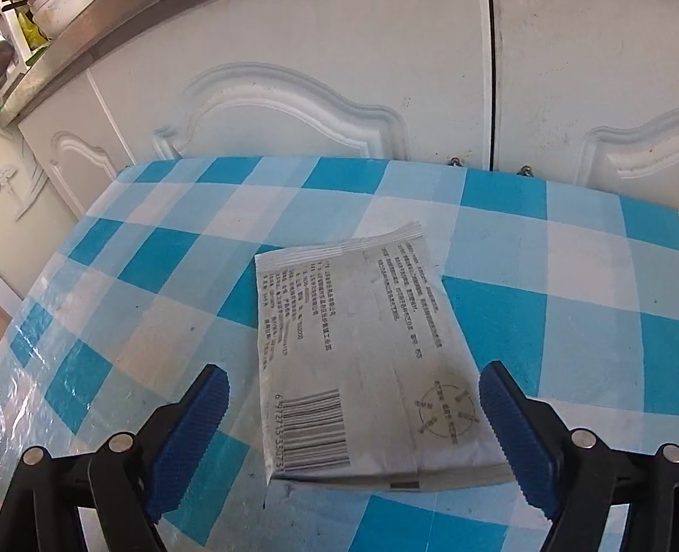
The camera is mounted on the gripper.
Estimate how far from the lens the point at (593,187) is. (Unit: inches)
7.9 inches or so.
The point at (320,207) — depth in inches?
Depth: 9.1 inches.
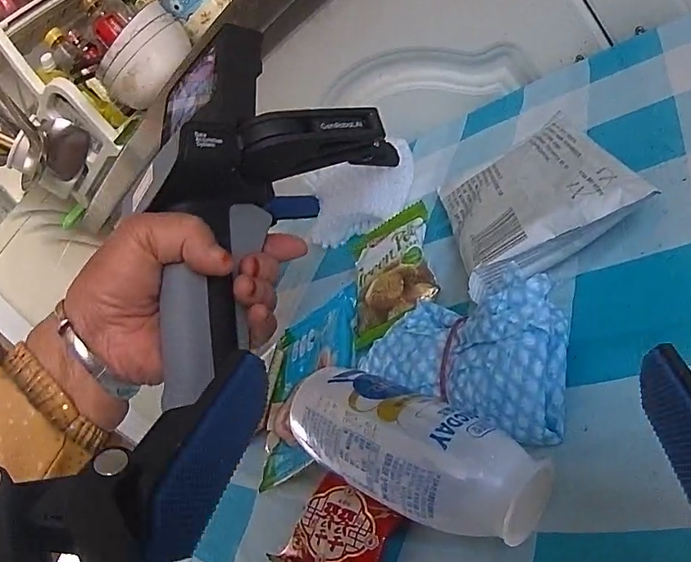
Estimate how far from the lens the point at (584,148) is. (Unit: inches)
8.7 inches or so.
The point at (543,139) — depth in inches?
Depth: 10.2 inches.
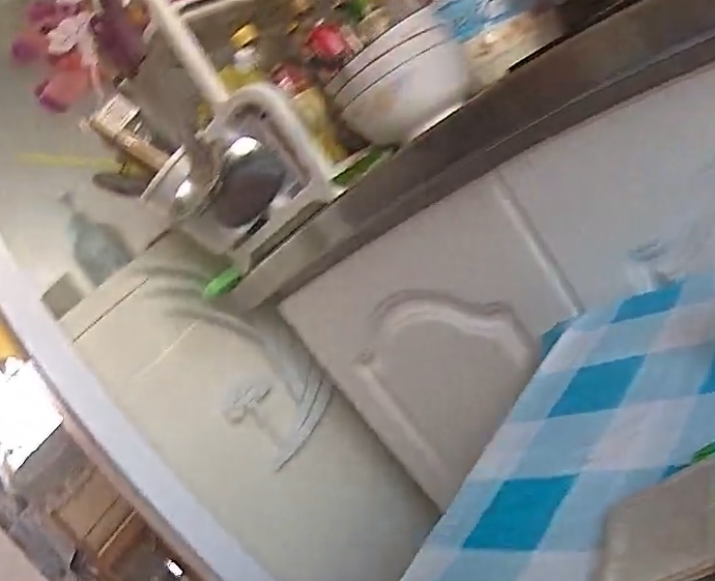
Estimate how far from the lens the point at (642,117) is. (Unit: inches)
16.1 inches or so.
The point at (631,183) — depth in inches?
Depth: 17.4 inches.
